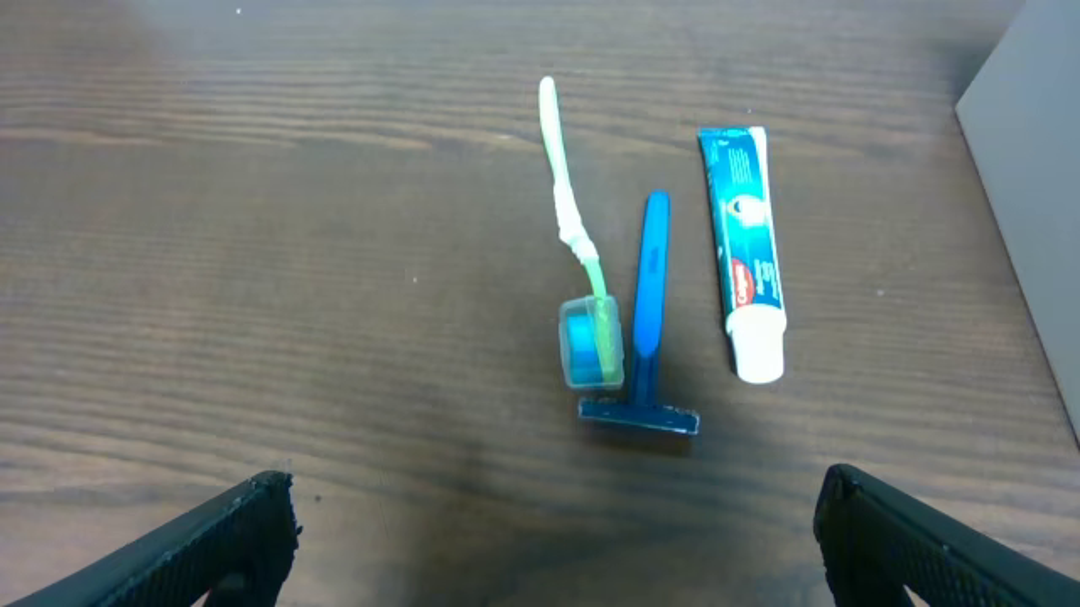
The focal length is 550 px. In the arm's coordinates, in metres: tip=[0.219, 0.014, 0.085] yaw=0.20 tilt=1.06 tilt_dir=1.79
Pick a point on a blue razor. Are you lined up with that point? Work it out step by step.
Blue razor: pixel (643, 413)
Where the gripper would land, going straight down: (550, 579)
Offset right in the image ≈ 0.033 m
Offset up in the image ≈ 0.051 m
Image right, in the arm's axes = (cos(yaw), sin(yaw)) = (cos(0.20), sin(0.20)) = (0.980, 0.199)
Image up, in the arm's axes = (-sin(yaw), cos(yaw)) = (-0.199, 0.980)
Move = offset right * image right + offset up * image up = 0.033 * (0.980, 0.199) + 0.051 * (-0.199, 0.980) = (0.022, 0.057) m
Goal = tip + move = (0.219, 0.014) + (0.022, 0.057) = (0.241, 0.071) m
Distance to move = sqrt(0.022^2 + 0.057^2) = 0.061 m
Lined up (within 0.02 m)? 0.061 >= 0.02, so no
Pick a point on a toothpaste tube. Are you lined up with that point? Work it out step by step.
Toothpaste tube: pixel (733, 145)
Where the gripper would land, going straight down: (550, 579)
Offset right in the image ≈ 0.086 m
Offset up in the image ≈ 0.181 m
Image right, in the arm's axes = (cos(yaw), sin(yaw)) = (cos(0.20), sin(0.20)) = (0.980, 0.199)
Image up, in the arm's axes = (-sin(yaw), cos(yaw)) = (-0.199, 0.980)
Move = offset right * image right + offset up * image up = 0.086 * (0.980, 0.199) + 0.181 * (-0.199, 0.980) = (0.048, 0.194) m
Goal = tip + move = (0.219, 0.014) + (0.048, 0.194) = (0.267, 0.208) m
Distance to move = sqrt(0.048^2 + 0.194^2) = 0.200 m
Lined up (within 0.02 m)? 0.200 >= 0.02, so no
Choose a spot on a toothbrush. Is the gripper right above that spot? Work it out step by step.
Toothbrush: pixel (571, 230)
Where the gripper would land, going straight down: (550, 579)
Offset right in the image ≈ 0.010 m
Offset up in the image ≈ 0.143 m
Image right, in the arm's axes = (cos(yaw), sin(yaw)) = (cos(0.20), sin(0.20)) = (0.980, 0.199)
Image up, in the arm's axes = (-sin(yaw), cos(yaw)) = (-0.199, 0.980)
Move = offset right * image right + offset up * image up = 0.010 * (0.980, 0.199) + 0.143 * (-0.199, 0.980) = (-0.019, 0.142) m
Goal = tip + move = (0.219, 0.014) + (-0.019, 0.142) = (0.200, 0.156) m
Distance to move = sqrt((-0.019)^2 + 0.142^2) = 0.143 m
Lined up (within 0.02 m)? 0.143 >= 0.02, so no
